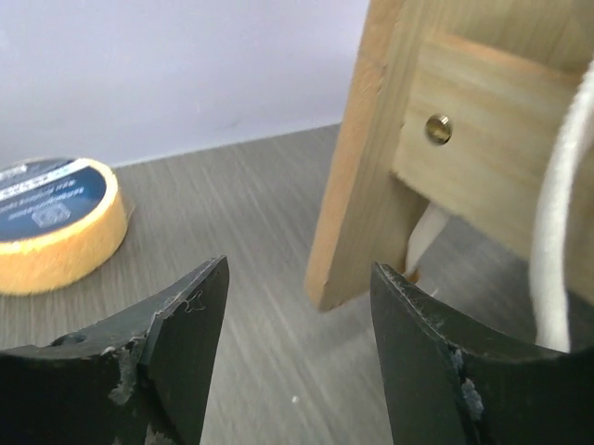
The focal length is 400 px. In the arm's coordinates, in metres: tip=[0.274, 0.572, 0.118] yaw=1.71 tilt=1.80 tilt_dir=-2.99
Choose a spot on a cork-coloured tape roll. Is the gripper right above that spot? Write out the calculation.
Cork-coloured tape roll: at (32, 222)
Spot straight below the gripper: (288, 405)
Error right in the image ≈ -0.164 m
Error up in the image ≈ 0.090 m
Image right, in the arm's axes = (cos(yaw), sin(yaw)) = (cos(1.71), sin(1.71)) = (-0.139, 0.990)
Image up, in the arm's axes = (-sin(yaw), cos(yaw)) = (-0.990, -0.139)
Move = error right × image right + error up × image up = -0.164 × (-0.139, 0.990) + 0.090 × (-0.990, -0.139) = (-0.066, -0.175) m
Target = tip + move = (0.274, 0.572) + (-0.066, -0.175) = (0.208, 0.397) m
Length of the move = √((-0.066)² + (-0.175)²) = 0.187 m
Lined up (within 0.02 m)? 0.187 ≥ 0.02, so no
